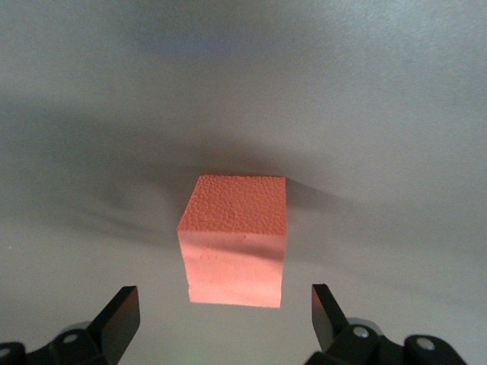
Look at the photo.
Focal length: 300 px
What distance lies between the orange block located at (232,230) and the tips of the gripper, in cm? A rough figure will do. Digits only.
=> 3
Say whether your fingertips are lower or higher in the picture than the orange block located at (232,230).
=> lower
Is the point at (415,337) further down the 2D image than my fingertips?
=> yes
